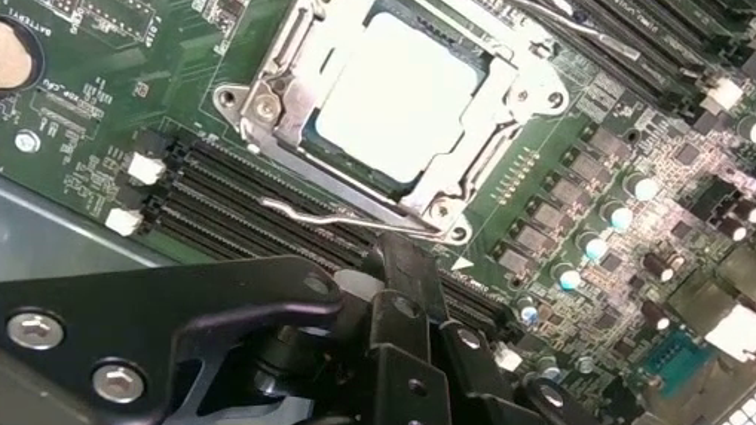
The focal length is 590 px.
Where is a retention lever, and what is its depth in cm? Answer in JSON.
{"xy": [333, 219], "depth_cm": 21.4}
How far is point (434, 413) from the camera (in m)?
0.089
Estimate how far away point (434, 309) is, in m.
0.135
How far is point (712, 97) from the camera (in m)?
0.184
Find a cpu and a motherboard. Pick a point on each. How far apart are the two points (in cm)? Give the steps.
Cpu: at (398, 94), depth ≈ 18.9 cm
Motherboard: at (80, 94), depth ≈ 19.4 cm
Difference across the image ≈ 10.5 cm
Depth difference = 19.4 - 18.9 = 0.5 cm
Distance = √(difference across the image² + depth difference²) = √(10.5² + 0.5²) = 10.5 cm
